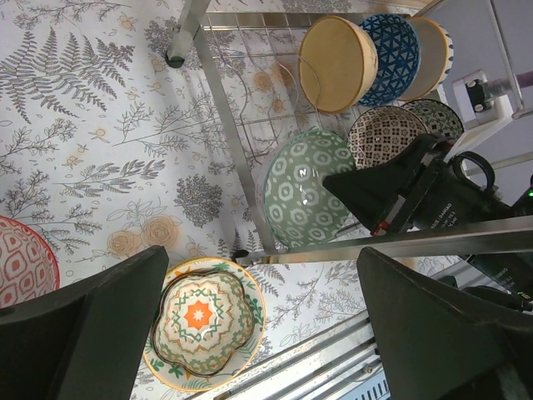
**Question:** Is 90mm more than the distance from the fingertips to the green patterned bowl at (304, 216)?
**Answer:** No

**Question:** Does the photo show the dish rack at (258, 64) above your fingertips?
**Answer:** Yes.

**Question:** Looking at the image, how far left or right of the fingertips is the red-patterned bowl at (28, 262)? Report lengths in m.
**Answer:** Maybe 0.214m left.

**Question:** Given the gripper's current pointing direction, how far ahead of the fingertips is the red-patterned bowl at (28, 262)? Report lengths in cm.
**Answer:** It's 6.5cm.

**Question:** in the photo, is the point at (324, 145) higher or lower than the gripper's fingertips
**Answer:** In the photo, the point at (324, 145) appears higher than the gripper's fingertips.

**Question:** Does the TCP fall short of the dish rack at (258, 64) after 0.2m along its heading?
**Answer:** Yes

